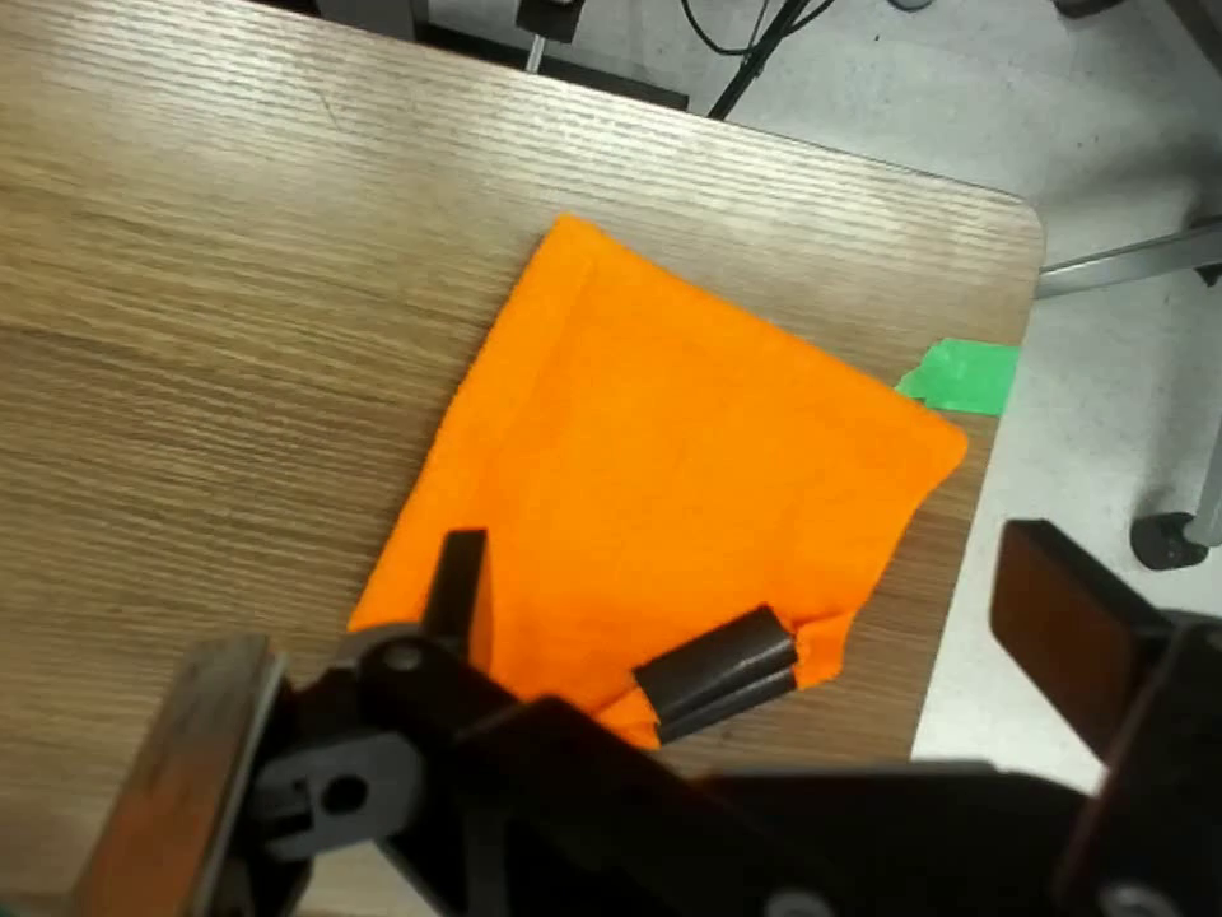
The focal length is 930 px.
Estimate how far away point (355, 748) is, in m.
0.109
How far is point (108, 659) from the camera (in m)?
0.315
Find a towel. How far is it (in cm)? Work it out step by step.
Pixel: (690, 469)
Edges: (447, 414), (846, 631)
Apparent size = √((846 - 447)² + (631 - 414)²) = 454 px
True size ≈ 16.7 cm
Depth = focal length × true size / apparent size = 930 × 16.7 / 454 = 34.2 cm
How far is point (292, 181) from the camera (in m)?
0.297
